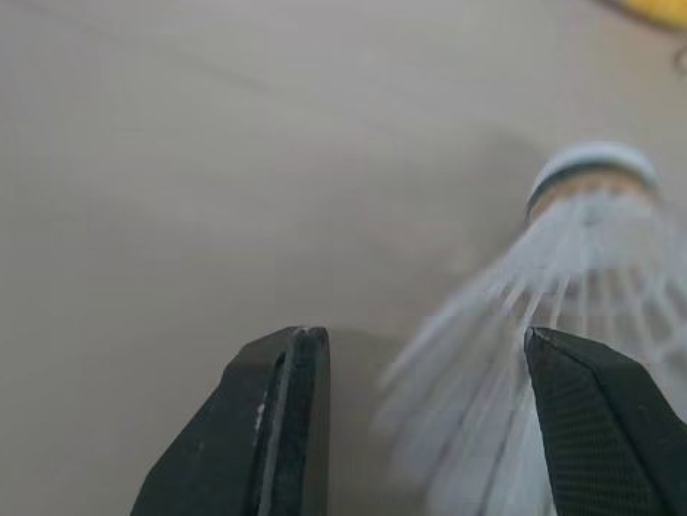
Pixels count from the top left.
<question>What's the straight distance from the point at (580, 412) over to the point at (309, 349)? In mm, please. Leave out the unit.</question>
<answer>37</answer>
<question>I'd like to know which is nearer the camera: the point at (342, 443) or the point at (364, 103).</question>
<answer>point at (342, 443)</answer>
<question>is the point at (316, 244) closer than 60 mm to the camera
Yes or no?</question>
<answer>no</answer>
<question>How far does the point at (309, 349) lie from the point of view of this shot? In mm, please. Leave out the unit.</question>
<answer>77</answer>
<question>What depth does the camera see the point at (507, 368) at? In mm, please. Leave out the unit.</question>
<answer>99</answer>
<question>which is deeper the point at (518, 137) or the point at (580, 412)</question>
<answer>point at (518, 137)</answer>
